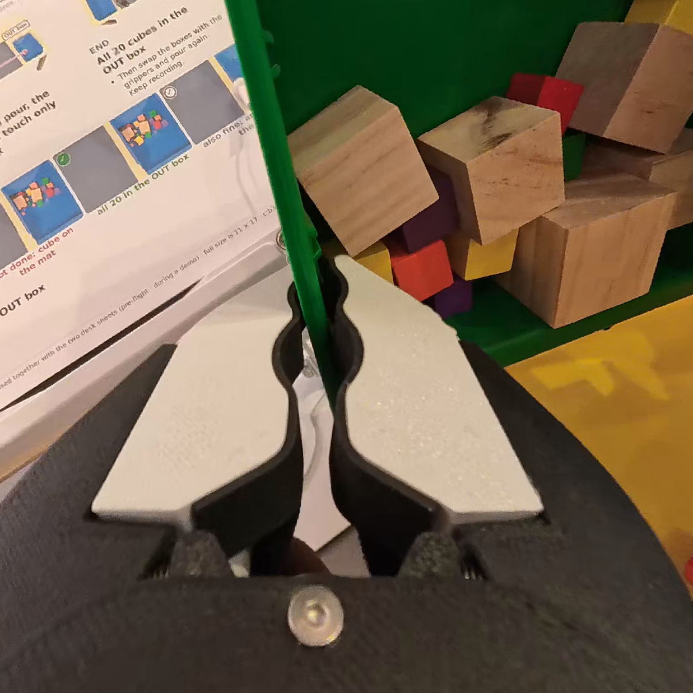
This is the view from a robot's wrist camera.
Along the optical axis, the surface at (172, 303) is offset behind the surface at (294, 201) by 99mm.
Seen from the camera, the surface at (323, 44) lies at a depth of 148mm.
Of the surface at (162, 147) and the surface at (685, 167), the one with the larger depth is the surface at (162, 147).
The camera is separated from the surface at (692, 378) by 271mm.
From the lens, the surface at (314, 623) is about 55mm away.
